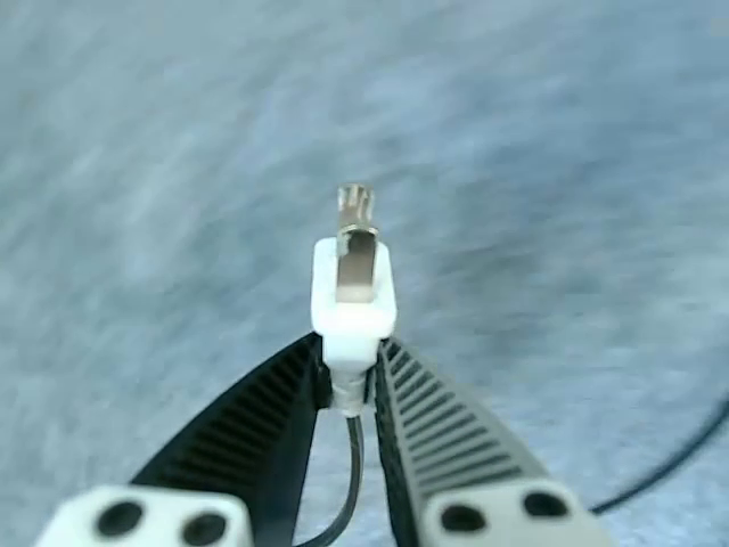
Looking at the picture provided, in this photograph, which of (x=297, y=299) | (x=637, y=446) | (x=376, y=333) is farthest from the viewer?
(x=637, y=446)

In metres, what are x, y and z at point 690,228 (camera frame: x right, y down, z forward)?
(0.088, -0.013, 0.140)

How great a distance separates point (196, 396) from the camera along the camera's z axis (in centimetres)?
17.0

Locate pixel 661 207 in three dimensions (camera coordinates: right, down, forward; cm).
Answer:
(7.8, -1.8, 13.6)

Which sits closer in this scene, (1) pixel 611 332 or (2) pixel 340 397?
(2) pixel 340 397

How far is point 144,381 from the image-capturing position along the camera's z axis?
0.544 feet

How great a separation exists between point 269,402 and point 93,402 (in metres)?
0.099

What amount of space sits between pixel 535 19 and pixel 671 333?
4.13 inches

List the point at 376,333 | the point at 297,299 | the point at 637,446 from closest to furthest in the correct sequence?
1. the point at 376,333
2. the point at 297,299
3. the point at 637,446

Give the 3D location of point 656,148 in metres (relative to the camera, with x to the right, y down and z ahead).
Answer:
(0.072, -0.031, 0.128)

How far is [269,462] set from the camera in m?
0.090

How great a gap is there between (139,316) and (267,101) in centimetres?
7.6

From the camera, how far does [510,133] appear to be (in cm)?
12.4

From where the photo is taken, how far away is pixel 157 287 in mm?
146

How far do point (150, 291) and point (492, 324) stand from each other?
0.100m

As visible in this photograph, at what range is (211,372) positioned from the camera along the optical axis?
16.4cm

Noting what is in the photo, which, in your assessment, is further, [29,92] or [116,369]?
[116,369]

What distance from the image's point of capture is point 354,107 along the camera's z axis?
0.393 feet

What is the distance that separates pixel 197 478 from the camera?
3.26 inches

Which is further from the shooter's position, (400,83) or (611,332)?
(611,332)

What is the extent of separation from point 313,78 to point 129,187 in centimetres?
5.4

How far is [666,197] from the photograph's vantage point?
13.5 centimetres
